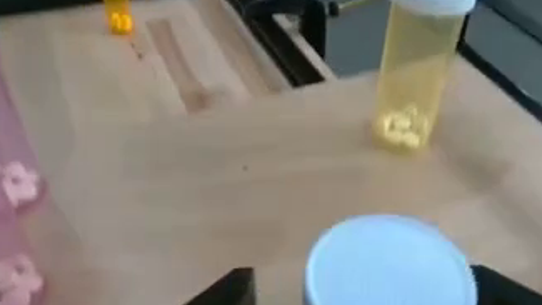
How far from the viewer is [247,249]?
16.3cm

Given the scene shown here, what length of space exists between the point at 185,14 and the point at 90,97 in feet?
0.535

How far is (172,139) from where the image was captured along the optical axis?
20.1 cm

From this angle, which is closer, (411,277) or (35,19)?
(411,277)

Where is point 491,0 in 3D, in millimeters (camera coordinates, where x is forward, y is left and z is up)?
(2572, -1058, 727)

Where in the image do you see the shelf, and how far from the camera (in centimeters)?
(255, 180), 18.5 centimeters

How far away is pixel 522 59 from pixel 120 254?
7.651ft

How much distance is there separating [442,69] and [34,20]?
49.5 cm

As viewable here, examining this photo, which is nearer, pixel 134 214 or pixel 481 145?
pixel 134 214

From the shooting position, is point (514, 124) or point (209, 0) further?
point (209, 0)

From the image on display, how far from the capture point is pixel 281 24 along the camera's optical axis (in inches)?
21.04

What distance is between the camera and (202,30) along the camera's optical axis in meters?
0.558

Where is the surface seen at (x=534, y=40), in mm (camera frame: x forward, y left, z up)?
(2307, -1150, 488)

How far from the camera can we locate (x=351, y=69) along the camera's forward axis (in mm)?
2093

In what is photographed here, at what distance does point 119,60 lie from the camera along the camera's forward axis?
20.15 inches

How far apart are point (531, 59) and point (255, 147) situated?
7.538ft

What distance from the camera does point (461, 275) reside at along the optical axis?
0.082m

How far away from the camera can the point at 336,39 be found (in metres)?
2.256
